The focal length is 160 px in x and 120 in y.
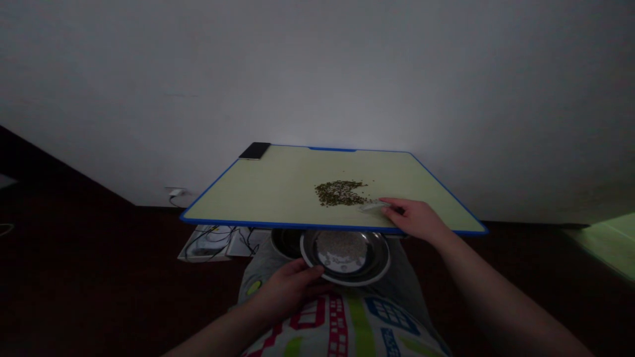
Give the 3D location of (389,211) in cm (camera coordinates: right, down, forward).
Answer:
(14.2, 8.6, 32.5)

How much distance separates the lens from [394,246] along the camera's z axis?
44.0 cm

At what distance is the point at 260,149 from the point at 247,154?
0.177ft

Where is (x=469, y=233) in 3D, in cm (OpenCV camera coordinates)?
(32.1, 15.4, 34.1)

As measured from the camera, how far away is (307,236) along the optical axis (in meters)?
0.334

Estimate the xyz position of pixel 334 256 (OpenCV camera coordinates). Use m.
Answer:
(0.029, 0.214, 0.333)

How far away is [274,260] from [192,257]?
68.0 centimetres

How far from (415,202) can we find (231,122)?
815 mm

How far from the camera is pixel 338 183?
434 mm

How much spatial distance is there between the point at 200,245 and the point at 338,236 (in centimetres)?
90.6

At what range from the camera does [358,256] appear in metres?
0.336

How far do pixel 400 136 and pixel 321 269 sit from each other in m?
0.634

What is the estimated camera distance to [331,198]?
38.2 cm

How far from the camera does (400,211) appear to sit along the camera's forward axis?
0.312m

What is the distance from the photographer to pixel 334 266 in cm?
31.2

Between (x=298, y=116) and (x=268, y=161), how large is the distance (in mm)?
261

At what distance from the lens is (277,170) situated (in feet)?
1.579

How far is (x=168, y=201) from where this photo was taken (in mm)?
889
